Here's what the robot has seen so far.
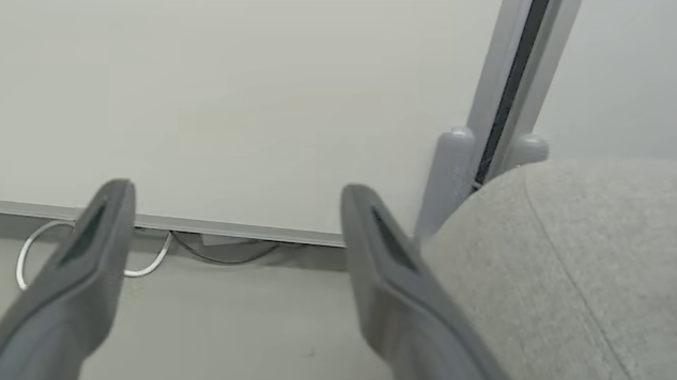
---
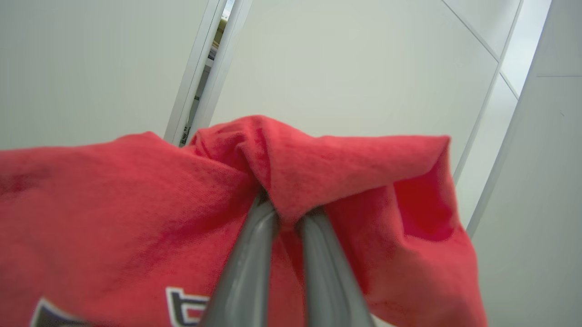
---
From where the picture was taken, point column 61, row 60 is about 14.0 inches away.
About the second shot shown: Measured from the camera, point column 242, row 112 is 20.5 inches away.
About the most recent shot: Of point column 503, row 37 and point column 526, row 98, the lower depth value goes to point column 526, row 98.
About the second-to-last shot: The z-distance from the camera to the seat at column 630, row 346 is 8.6 inches.
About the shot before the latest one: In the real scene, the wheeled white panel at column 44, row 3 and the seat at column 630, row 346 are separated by 22.4 inches, point to point.
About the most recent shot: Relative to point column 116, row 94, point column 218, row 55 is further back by 2.4 inches.
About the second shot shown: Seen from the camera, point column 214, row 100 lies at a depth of 19.1 inches.
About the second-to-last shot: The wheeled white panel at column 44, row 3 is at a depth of 19.8 inches.
